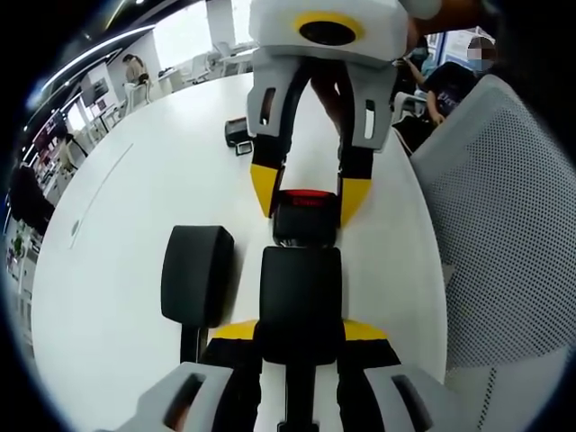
Question: Estimate depth: pixel <370, 79>. Report lengths in centimetres. Number only.
Answer: 8.6

Question: what's the real distance pixel <370, 79> to pixel <381, 216>
Report lengths in centimetres. Number only.
Answer: 12.3

Question: Please report the distance between the lens and pixel <169, 121>. Report lengths in centimetres. Number only.
Answer: 31.1

Question: What's the distance to pixel <309, 242> from the camera position (centimetres)? Number only.
Answer: 14.5

Question: Looking at this photo, what's the depth of pixel <391, 246> (centimetres)? Number only.
Answer: 15.6

Question: What's the camera depth reading for pixel <397, 287> (centimetres)? Number only.
Answer: 13.7

